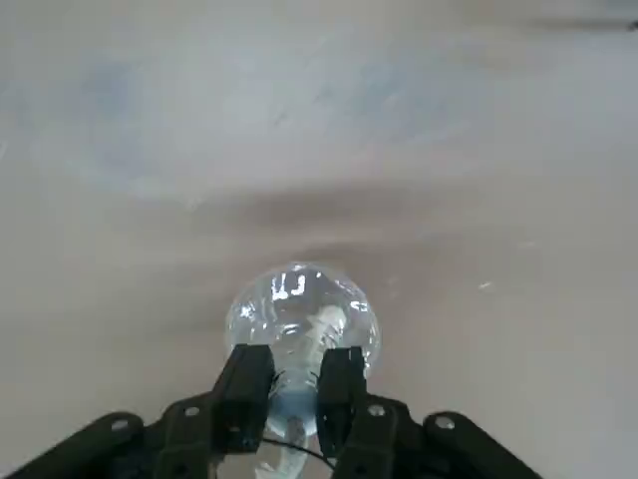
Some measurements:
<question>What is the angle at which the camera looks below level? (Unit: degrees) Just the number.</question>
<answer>76</answer>
